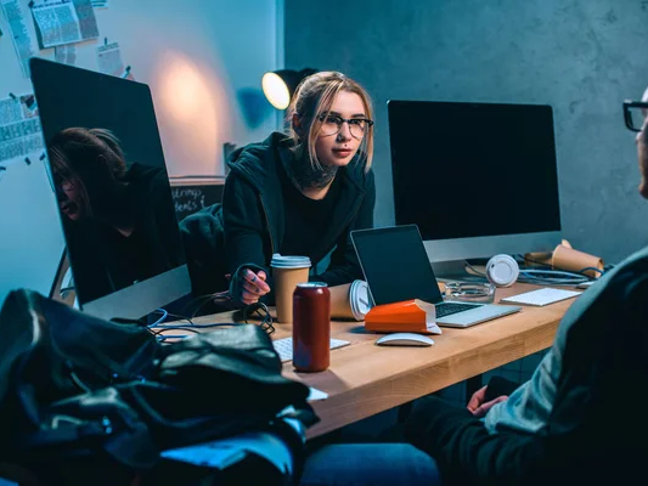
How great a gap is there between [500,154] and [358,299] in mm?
910

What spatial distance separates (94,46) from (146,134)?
5.38 ft

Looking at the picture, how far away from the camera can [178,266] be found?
1.56 metres

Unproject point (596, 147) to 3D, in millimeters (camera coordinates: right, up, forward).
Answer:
(1009, 353, 2511)

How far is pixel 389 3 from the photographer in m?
3.00

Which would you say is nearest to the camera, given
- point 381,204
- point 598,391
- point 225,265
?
point 598,391

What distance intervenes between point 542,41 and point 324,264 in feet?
4.63

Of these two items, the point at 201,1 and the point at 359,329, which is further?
the point at 201,1

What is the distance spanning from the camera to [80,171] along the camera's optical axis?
1189 millimetres

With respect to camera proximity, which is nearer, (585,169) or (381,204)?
(585,169)

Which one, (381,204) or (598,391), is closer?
(598,391)

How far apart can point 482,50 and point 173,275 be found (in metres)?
1.76

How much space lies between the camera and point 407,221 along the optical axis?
200 cm

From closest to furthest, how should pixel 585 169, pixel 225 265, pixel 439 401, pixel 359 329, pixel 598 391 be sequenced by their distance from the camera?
pixel 598 391 < pixel 439 401 < pixel 359 329 < pixel 225 265 < pixel 585 169

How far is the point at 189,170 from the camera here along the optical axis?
3370mm

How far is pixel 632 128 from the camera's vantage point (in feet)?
3.84

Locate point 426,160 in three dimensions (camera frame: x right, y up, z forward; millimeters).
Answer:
(306, 246, 2036)

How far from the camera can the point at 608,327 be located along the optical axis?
0.81m

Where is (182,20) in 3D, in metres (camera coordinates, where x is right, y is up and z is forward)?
(-0.68, 1.08, 3.29)

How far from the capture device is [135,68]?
10.1 ft

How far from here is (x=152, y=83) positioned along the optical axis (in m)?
3.15

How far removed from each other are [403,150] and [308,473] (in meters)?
1.16

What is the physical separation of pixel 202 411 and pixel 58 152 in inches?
20.6
